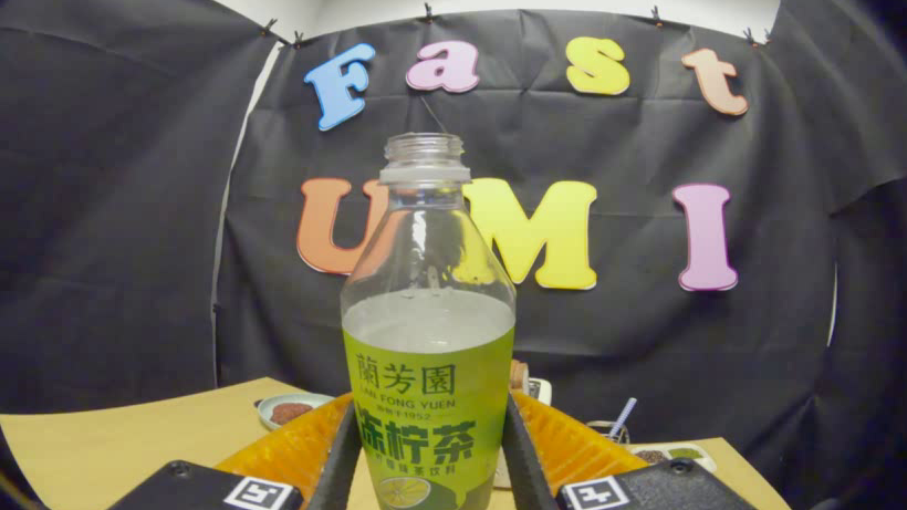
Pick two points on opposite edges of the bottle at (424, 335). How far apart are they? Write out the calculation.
Physical span ≈ 5.9 cm
Opposite edges: (344, 335), (512, 335)
Apparent span = 512 - 344 = 168 px
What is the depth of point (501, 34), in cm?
90.0
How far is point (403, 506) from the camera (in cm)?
12.3
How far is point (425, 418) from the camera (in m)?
0.113
